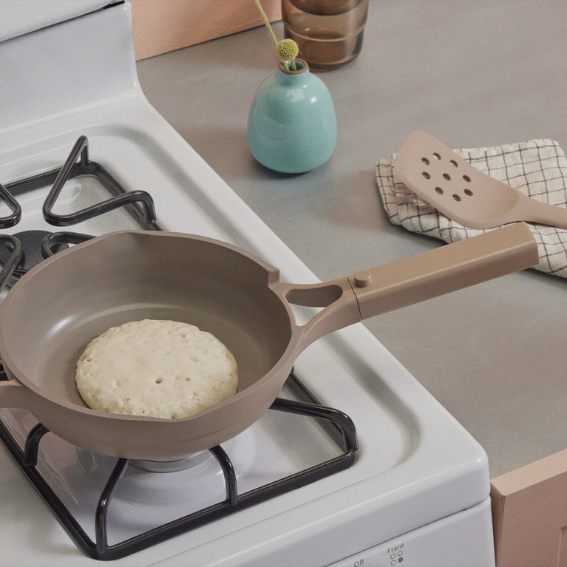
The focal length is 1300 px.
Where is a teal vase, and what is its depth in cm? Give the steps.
Position in the image: (292, 121)
Opposite edges: (289, 171), (296, 59)
Span in pixels = √((296 − 289)² + (171 − 59)²) = 112 px
Real span ≈ 10.6 cm
Depth = focal length × real span ÷ span in pixels = 1300 × 10.6 ÷ 112 = 123.0 cm
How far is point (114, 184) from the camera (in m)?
1.15
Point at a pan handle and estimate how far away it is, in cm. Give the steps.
Position in the image: (415, 278)
Opposite edges: (290, 302), (534, 240)
Span in pixels = √((534 − 290)² + (302 − 240)²) = 252 px
Real span ≈ 17.7 cm
Depth = focal length × real span ÷ span in pixels = 1300 × 17.7 ÷ 252 = 91.3 cm
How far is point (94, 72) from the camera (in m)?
1.25
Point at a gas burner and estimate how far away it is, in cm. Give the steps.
Position in the image: (171, 463)
Opposite edges: (132, 466), (210, 455)
Span in pixels = √((210 − 132)² + (466 − 455)²) = 79 px
Real span ≈ 5.6 cm
Depth = focal length × real span ÷ span in pixels = 1300 × 5.6 ÷ 79 = 92.2 cm
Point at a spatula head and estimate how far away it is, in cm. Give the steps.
Position in the image: (453, 183)
Opposite edges: (400, 149), (521, 219)
Span in pixels = √((521 − 400)² + (219 − 149)²) = 140 px
Real span ≈ 12.6 cm
Depth = focal length × real span ÷ span in pixels = 1300 × 12.6 ÷ 140 = 117.0 cm
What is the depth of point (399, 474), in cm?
89.9
